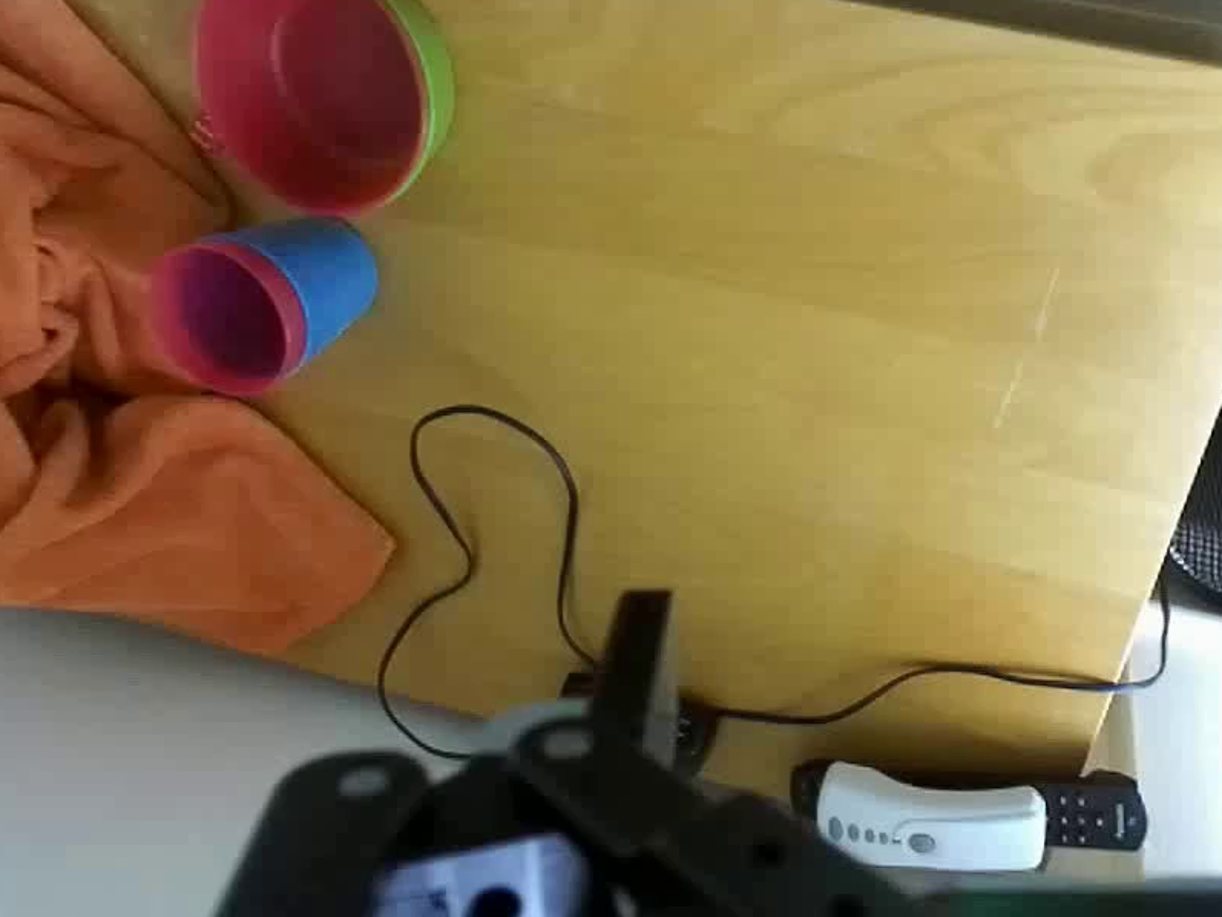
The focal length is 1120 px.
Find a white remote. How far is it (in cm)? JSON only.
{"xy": [929, 821], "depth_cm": 64.1}
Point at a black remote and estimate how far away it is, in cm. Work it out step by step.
Pixel: (1098, 811)
Edges: (1046, 825), (1143, 806)
Apparent size = sqrt((1143 - 1046)^2 + (825 - 806)^2) = 99 px
Physical size ≈ 5.8 cm
Depth = focal length * physical size / apparent size = 1120 * 5.8 / 99 = 65.6 cm
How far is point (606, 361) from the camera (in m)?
0.623
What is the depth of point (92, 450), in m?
0.648
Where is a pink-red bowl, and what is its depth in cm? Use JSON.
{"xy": [308, 85], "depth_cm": 57.9}
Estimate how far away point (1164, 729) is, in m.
0.901
